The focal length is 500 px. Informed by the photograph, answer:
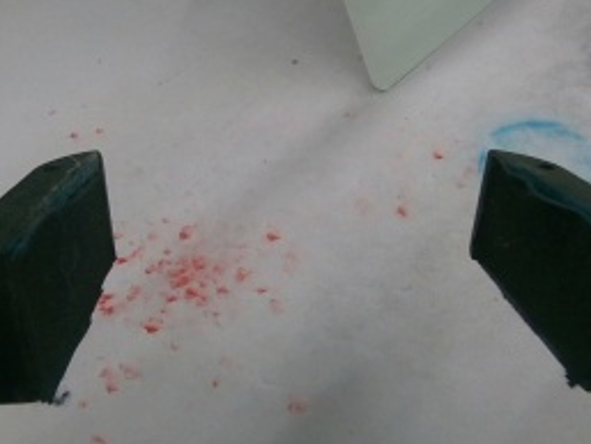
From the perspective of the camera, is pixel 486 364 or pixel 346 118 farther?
pixel 346 118

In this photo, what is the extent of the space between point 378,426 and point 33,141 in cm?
18.3

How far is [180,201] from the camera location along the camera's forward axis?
186mm

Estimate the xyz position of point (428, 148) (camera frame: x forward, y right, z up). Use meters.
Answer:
(0.189, 0.050, 0.028)

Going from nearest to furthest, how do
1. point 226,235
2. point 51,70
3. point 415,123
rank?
point 226,235 → point 415,123 → point 51,70

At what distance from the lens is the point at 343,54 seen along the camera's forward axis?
0.226m

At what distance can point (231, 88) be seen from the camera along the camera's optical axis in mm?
220

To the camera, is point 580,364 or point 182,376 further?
point 182,376

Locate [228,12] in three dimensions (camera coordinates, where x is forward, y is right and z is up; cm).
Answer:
(25.5, -3.5, 10.9)

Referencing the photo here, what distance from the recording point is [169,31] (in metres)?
0.251

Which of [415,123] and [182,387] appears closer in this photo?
[182,387]

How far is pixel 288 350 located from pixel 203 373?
26mm

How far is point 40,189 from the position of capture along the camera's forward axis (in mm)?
86

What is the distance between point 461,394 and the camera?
0.454 ft

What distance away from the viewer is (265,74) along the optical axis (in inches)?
8.80

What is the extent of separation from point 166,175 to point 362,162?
0.076 m

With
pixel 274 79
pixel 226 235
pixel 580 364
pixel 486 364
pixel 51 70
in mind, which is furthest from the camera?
pixel 51 70

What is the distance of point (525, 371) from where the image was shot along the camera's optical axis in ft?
0.460

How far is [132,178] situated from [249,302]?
0.076 m

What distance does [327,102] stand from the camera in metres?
0.209

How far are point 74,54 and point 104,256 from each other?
0.620 ft

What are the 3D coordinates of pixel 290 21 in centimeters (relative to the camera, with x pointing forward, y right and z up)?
(24.4, -0.3, 9.9)

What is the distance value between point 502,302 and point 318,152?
84 mm
